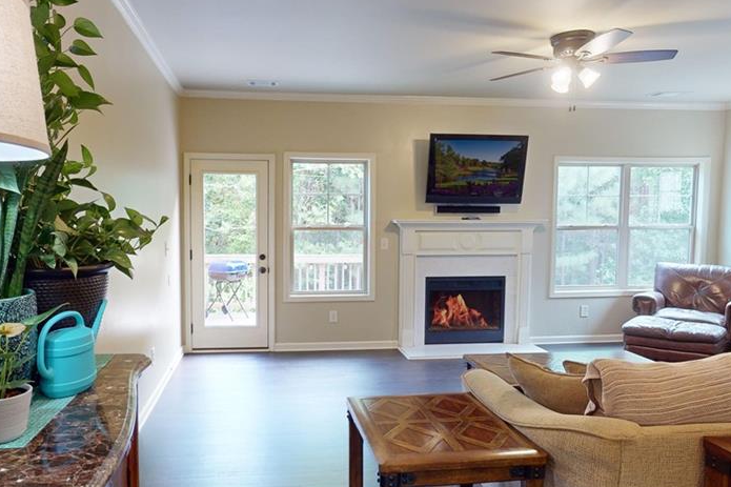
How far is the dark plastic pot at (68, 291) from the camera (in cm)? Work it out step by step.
Edge pixels: (24, 285), (107, 285)
True span ≈ 23.5 cm
Span in the image = 107 - 24 = 83 px
Focal length ≈ 500 px
Depth = focal length × true span / span in the image = 500 × 23.5 / 83 = 141.6 cm
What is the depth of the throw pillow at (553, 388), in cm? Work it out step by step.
Edge pixels: (507, 356), (585, 413)
True span ≈ 33.5 cm
Span in the image = √((585 - 507)² + (413 - 356)²) = 97 px
Depth = focal length × true span / span in the image = 500 × 33.5 / 97 = 172.7 cm
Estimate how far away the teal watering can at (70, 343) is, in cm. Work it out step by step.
Edge pixels: (72, 310), (61, 398)
True span ≈ 22.7 cm
Span in the image = √((72 - 61)² + (398 - 310)²) = 89 px
Depth = focal length × true span / span in the image = 500 × 22.7 / 89 = 127.5 cm
